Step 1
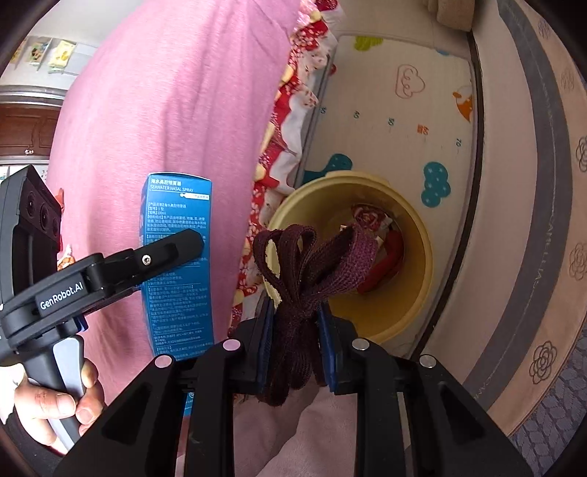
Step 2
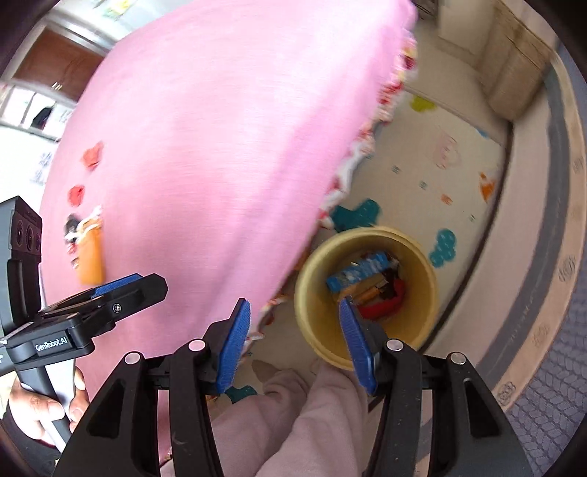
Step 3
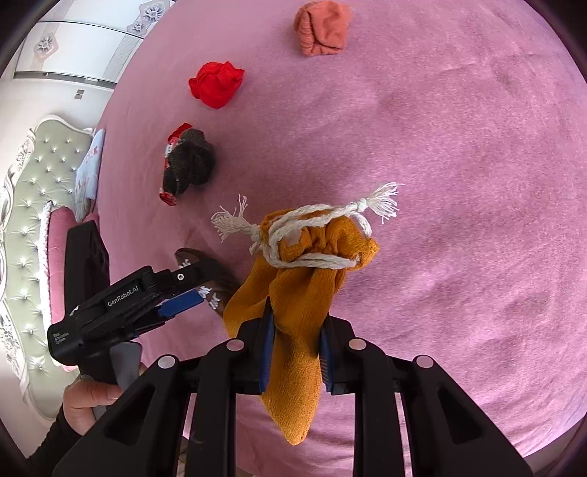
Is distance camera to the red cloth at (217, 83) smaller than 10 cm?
No
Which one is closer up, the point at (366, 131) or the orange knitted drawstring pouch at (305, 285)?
The orange knitted drawstring pouch at (305, 285)
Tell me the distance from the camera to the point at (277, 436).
18.3 cm
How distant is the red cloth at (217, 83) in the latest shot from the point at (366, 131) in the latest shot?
16.2 cm
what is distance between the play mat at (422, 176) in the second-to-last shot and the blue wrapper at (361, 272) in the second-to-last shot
37.0 cm
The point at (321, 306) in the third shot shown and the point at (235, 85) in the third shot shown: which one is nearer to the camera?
The point at (321, 306) in the third shot shown
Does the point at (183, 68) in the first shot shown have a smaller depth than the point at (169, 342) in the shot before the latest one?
Yes
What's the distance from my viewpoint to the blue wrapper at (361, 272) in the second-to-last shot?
57.3 cm
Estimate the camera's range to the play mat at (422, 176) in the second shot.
60.6 cm
